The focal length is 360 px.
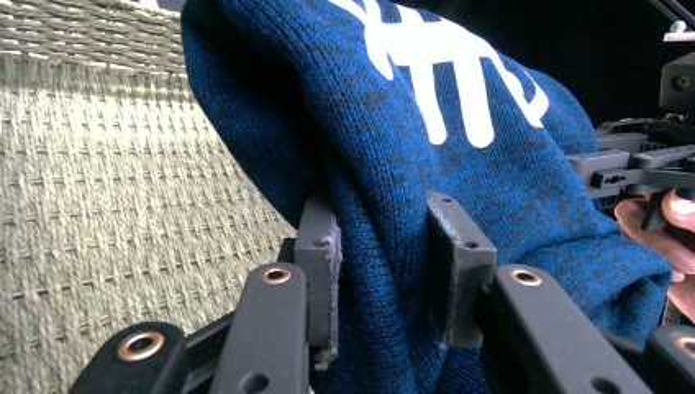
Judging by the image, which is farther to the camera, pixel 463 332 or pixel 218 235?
pixel 218 235

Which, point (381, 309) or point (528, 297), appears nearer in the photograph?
point (528, 297)

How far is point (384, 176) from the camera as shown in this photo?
0.274ft

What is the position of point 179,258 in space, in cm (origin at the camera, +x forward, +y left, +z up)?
(25.5, 12.1, -4.4)

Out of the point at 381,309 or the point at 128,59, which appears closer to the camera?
the point at 381,309

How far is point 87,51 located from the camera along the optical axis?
291 millimetres

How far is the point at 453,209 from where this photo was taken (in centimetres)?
9.0

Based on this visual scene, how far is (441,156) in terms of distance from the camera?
129 mm

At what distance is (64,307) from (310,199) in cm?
19.8

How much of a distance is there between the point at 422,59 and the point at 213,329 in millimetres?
107

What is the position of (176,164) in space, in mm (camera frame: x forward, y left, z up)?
(294, 142, 27)

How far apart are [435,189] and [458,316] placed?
0.044m

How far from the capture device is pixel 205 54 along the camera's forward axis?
9.3 centimetres

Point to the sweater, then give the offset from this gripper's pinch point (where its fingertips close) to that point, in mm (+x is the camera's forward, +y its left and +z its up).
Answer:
(426, 155), offset (-14, -13, 19)

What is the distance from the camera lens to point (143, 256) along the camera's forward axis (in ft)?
0.797

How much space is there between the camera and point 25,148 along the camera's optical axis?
240 mm

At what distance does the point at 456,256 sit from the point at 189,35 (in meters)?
0.086

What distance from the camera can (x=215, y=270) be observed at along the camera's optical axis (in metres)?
0.264
